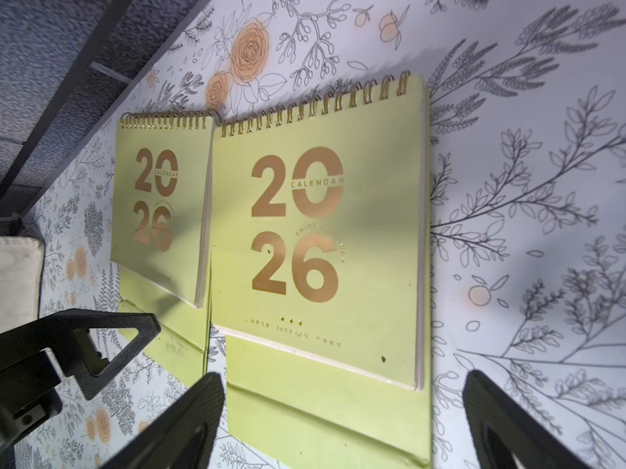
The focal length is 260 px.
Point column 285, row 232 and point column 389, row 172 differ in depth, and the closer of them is point column 389, row 172.
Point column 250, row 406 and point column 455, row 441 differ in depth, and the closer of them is point column 455, row 441.
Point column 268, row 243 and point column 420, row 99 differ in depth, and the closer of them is point column 420, row 99.
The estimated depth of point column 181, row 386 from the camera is 25.3 cm.
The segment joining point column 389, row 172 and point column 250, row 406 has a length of 18.0 cm.
